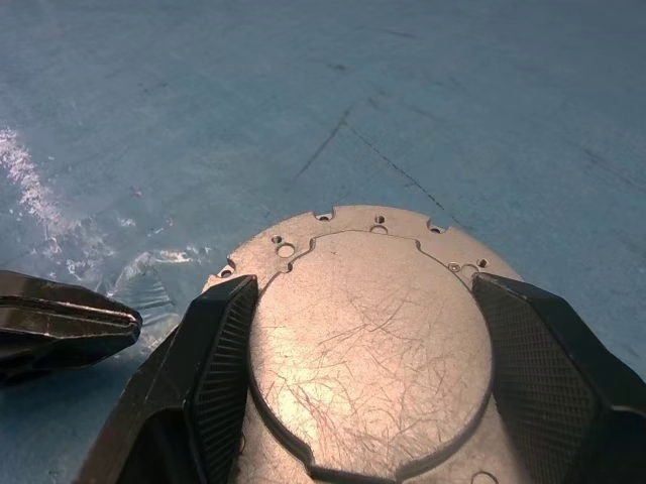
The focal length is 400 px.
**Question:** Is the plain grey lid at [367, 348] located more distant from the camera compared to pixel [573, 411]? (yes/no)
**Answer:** Yes

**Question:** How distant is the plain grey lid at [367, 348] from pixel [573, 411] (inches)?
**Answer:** Approx. 1.5 in

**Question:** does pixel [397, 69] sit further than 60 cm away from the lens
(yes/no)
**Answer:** No

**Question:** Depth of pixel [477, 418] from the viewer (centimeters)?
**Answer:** Approx. 8.0 cm

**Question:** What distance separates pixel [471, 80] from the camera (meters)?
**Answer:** Approx. 0.253 m

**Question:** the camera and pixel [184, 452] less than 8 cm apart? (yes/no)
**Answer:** Yes

